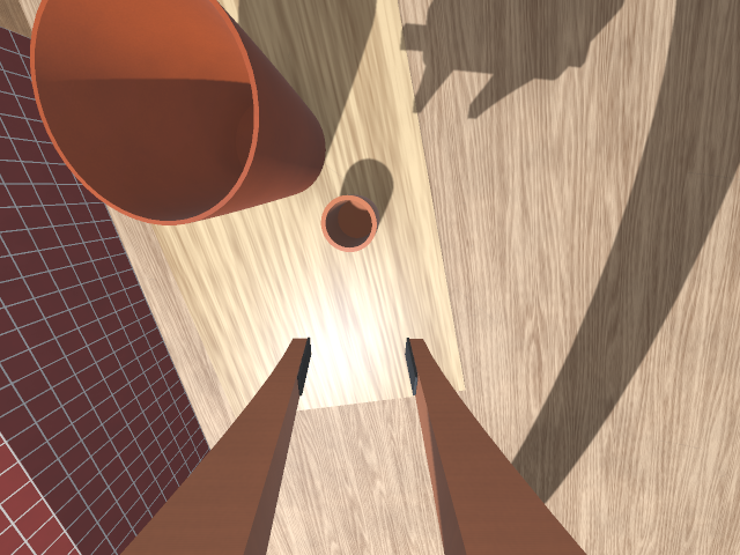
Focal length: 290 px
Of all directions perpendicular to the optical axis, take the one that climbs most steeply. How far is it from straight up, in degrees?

72

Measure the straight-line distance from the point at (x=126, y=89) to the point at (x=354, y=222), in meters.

0.16

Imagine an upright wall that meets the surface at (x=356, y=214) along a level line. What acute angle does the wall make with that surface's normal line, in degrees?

0

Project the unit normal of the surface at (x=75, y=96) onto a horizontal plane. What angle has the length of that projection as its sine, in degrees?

87

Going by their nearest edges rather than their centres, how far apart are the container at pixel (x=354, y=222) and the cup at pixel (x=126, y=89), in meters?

0.02

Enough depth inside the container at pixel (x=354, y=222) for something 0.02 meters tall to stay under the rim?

yep

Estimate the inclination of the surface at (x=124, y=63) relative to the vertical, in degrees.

3

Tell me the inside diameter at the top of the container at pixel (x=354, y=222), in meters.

0.03

